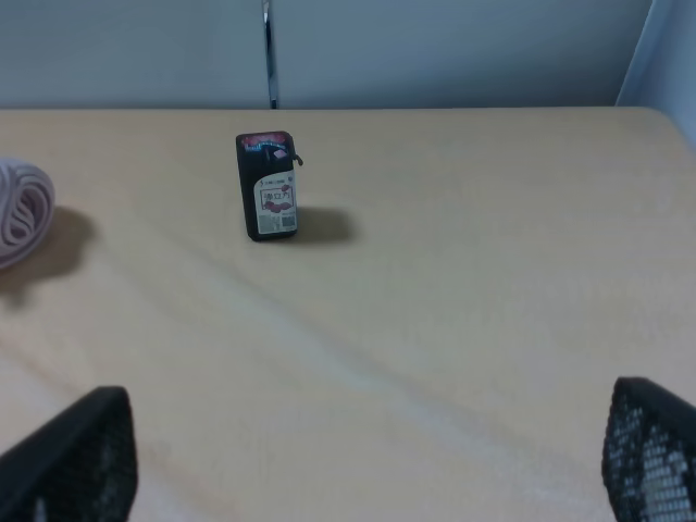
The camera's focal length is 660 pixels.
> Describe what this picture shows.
A small black package with a white label stands on a light tan surface, with a rolled white item at the left edge, grey-blue panels behind, and two dark gripper fingers in the lower corners.
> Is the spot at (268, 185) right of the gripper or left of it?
left
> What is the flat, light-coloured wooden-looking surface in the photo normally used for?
It is normally used as a tabletop for placing things on and working at.
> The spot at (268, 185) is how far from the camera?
50.5 centimeters
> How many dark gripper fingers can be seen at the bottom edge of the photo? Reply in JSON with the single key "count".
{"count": 2}
